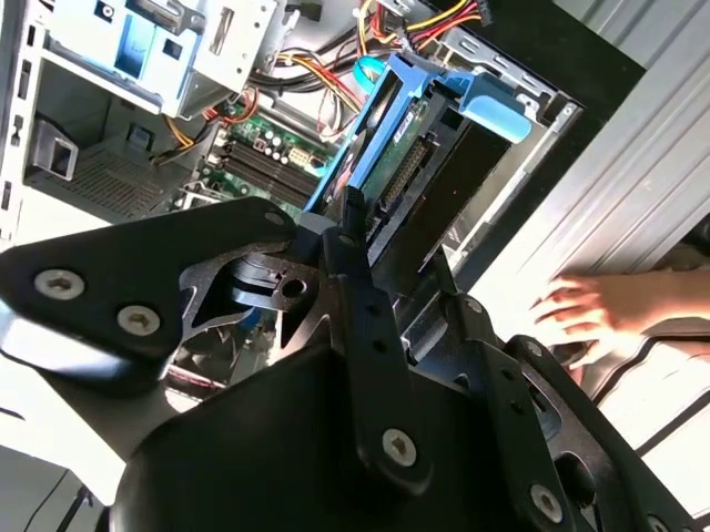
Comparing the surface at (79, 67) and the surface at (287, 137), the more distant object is the surface at (287, 137).
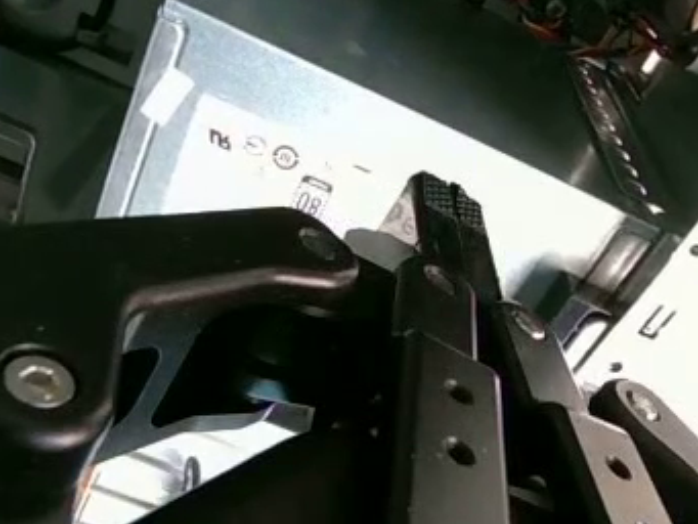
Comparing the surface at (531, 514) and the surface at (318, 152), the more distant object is the surface at (318, 152).
